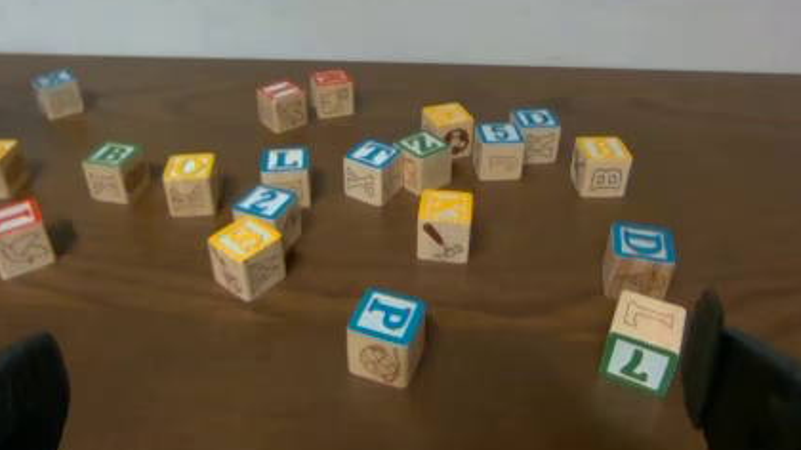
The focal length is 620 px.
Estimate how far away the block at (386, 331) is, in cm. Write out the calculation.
Actual size ≈ 4.0 cm
Edge pixels: (375, 379), (396, 294)
Size in pixels = √((396 - 375)² + (379 - 294)²) = 88 px
Depth = focal length × actual size / size in pixels = 620 × 4.0 / 88 = 28.2 cm
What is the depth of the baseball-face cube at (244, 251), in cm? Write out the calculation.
Actual size ≈ 4.1 cm
Edge pixels: (227, 225), (268, 287)
Size in pixels = √((268 - 227)² + (287 - 225)²) = 74 px
Depth = focal length × actual size / size in pixels = 620 × 4.1 / 74 = 34.4 cm
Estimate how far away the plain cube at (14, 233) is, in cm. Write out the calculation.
Actual size ≈ 3.9 cm
Edge pixels: (6, 207), (27, 270)
Size in pixels = √((27 - 6)² + (270 - 207)²) = 66 px
Depth = focal length × actual size / size in pixels = 620 × 3.9 / 66 = 36.6 cm
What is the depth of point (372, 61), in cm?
62.2
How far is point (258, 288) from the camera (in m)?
0.339
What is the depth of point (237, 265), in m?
0.326
